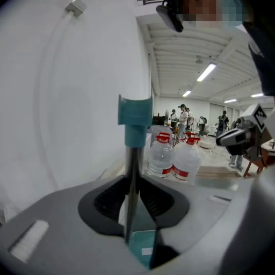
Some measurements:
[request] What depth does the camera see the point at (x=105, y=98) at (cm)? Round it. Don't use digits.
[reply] Forty-two centimetres.
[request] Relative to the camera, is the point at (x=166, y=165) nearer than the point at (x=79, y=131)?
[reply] Nope.
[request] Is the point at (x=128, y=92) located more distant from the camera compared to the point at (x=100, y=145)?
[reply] Yep.
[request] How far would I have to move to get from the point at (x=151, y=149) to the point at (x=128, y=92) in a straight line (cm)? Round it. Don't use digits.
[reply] Fifty-nine centimetres.
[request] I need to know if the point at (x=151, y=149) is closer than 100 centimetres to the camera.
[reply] Yep.
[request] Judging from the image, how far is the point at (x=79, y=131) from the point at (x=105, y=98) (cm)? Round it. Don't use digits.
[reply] Twenty-five centimetres.
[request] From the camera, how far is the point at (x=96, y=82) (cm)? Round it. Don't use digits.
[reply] Thirty-four centimetres.
